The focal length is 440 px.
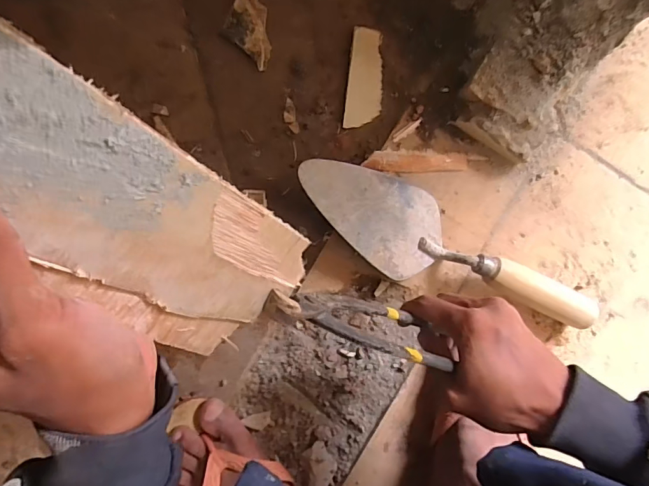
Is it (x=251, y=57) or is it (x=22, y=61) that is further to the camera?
(x=251, y=57)

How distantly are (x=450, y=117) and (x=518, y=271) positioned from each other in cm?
16.3

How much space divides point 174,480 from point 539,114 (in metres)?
0.408

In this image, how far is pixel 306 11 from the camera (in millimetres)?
418

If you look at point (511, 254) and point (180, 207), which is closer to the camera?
point (180, 207)

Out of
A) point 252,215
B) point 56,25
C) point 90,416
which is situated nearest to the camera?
point 90,416

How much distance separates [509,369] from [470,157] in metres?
0.233

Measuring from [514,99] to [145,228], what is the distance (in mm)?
352

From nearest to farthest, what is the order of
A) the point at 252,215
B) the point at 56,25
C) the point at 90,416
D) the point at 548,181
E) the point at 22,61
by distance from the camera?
1. the point at 22,61
2. the point at 90,416
3. the point at 252,215
4. the point at 56,25
5. the point at 548,181

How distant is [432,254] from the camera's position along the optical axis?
439mm

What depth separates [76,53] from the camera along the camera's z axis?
379 mm

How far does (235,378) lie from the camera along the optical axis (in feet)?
1.455

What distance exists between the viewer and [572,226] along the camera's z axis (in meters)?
0.462

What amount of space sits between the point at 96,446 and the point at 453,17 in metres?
0.437

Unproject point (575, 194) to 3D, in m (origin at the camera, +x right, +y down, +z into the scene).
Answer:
(0.264, -0.051, 0.461)

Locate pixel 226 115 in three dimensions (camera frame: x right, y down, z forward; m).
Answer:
(-0.093, -0.121, 0.418)

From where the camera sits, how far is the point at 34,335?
0.480ft

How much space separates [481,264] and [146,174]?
0.325m

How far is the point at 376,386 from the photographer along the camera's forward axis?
18.31 inches

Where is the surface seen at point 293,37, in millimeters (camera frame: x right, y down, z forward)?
(-30, -196, 418)

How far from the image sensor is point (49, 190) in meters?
0.162

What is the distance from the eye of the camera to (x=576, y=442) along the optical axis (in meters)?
0.264

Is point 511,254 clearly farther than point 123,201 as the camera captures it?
Yes
